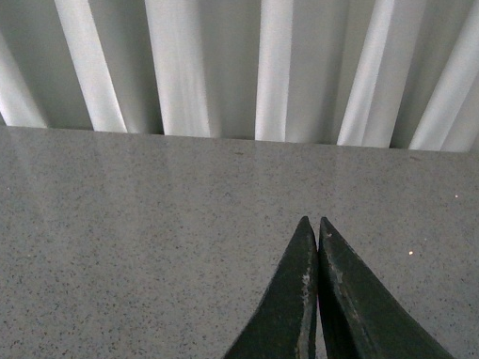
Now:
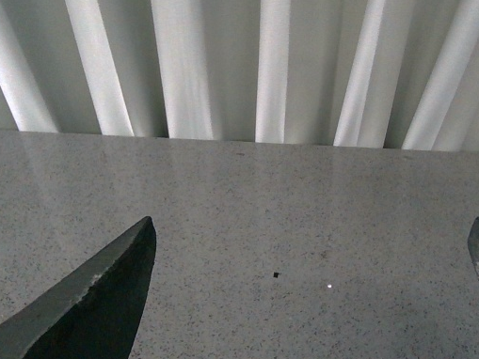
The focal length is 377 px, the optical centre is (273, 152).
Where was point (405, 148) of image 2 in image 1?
[412, 147]
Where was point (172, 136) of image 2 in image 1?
[167, 133]
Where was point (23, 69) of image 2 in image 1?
[7, 61]
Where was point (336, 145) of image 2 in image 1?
[340, 144]
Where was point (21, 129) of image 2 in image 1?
[8, 123]
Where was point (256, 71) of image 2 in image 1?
[256, 66]
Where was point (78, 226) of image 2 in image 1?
[65, 234]
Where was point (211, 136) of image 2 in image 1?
[208, 133]
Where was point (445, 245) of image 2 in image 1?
[456, 257]
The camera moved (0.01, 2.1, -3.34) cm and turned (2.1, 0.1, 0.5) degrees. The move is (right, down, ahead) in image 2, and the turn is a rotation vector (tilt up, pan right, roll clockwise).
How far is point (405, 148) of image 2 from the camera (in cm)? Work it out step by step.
Same point in image 1: (412, 147)
Lens distortion: small
Corrected for the turn = (412, 147) rotated by (-2.1, -0.1, -0.5) degrees = (411, 160)
Shift in y = 160 - 148 = 12 px
Pixels from centre = 160 - 152 = 8 px
Depth = (focal length * move down - pixels from centre * move ahead) / shift = (377 * 2.1 - 8 * (-3.34)) / 12 = (791.7 - (-26.72)) / 12 = 818.42 / 12 = 68.2 cm
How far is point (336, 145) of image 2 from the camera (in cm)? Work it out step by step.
Same point in image 1: (340, 144)
Lens distortion: small
Corrected for the turn = (340, 144) rotated by (-2.1, -0.1, -0.5) degrees = (339, 157)
Shift in y = 157 - 145 = 12 px
Pixels from centre = 157 - 152 = 5 px
Depth = (focal length * move down - pixels from centre * move ahead) / shift = (377 * 2.1 - 5 * (-3.34)) / 12 = (791.7 - (-16.7)) / 12 = 808.4 / 12 = 67.4 cm
